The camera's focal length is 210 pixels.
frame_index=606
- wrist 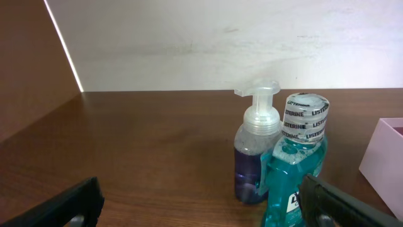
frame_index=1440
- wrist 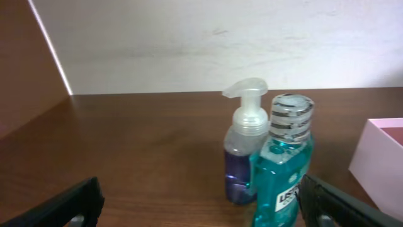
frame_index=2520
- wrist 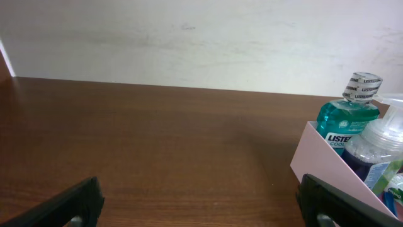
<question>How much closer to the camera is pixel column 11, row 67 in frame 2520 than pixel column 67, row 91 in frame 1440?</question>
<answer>95 mm</answer>
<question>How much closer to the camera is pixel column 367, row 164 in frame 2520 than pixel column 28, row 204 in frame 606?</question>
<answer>43 mm</answer>
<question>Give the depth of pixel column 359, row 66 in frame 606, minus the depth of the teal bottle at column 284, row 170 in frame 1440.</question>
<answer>368 mm</answer>
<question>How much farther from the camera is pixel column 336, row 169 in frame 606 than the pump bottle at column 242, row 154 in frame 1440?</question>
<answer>83 mm</answer>
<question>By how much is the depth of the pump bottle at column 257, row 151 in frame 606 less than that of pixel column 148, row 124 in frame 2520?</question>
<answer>214 mm</answer>
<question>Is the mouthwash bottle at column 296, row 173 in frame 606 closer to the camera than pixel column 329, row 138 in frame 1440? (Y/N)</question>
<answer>Y</answer>
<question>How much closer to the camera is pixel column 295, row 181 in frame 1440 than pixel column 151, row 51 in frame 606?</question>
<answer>434 mm</answer>
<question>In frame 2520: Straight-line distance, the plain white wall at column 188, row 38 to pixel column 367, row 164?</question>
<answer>475 mm</answer>
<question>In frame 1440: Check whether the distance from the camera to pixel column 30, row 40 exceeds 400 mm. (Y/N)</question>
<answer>Y</answer>
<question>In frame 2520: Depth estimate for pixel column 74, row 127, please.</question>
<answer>418 mm</answer>
